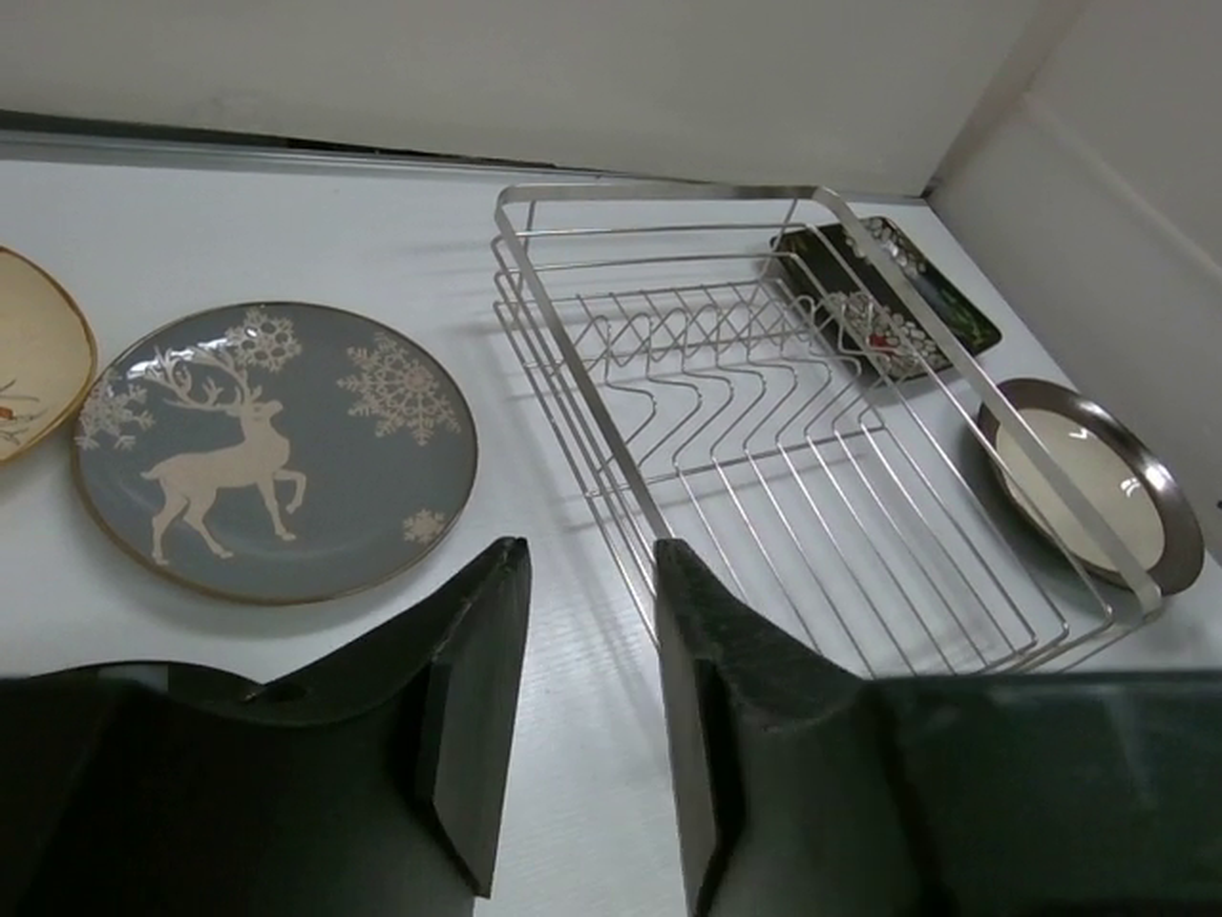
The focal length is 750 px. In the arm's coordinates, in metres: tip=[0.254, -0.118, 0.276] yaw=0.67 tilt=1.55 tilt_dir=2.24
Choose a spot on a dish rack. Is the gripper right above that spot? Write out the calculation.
Dish rack: at (722, 419)
Going straight down, the gripper lands at: (430, 837)
Error right in the image ≈ 0.176 m
Error up in the image ≈ 0.307 m
Image right, in the arm's axes = (cos(yaw), sin(yaw)) = (cos(0.67), sin(0.67)) = (0.784, 0.621)
Image up, in the arm's axes = (-sin(yaw), cos(yaw)) = (-0.621, 0.784)
Move = error right · image right + error up · image up = 0.176 · (0.784, 0.621) + 0.307 · (-0.621, 0.784) = (-0.053, 0.350) m
New position = tip + move = (0.254, -0.118) + (-0.053, 0.350) = (0.201, 0.232) m
Distance to move = √((-0.053)² + 0.350²) = 0.354 m
Lined up (within 0.02 m)? 0.354 ≥ 0.02, so no
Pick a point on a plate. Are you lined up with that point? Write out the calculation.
Plate: at (273, 453)
Going straight down, the gripper lands at: (430, 837)
Error right in the image ≈ -0.121 m
Error up in the image ≈ 0.194 m
Image right, in the arm's axes = (cos(yaw), sin(yaw)) = (cos(0.67), sin(0.67)) = (0.784, 0.621)
Image up, in the arm's axes = (-sin(yaw), cos(yaw)) = (-0.621, 0.784)
Move = error right · image right + error up · image up = -0.121 · (0.784, 0.621) + 0.194 · (-0.621, 0.784) = (-0.215, 0.077) m
New position = tip + move = (0.254, -0.118) + (-0.215, 0.077) = (0.039, -0.041) m
Distance to move = √((-0.215)² + 0.077²) = 0.228 m
Lined up (within 0.02 m)? 0.228 ≥ 0.02, so no
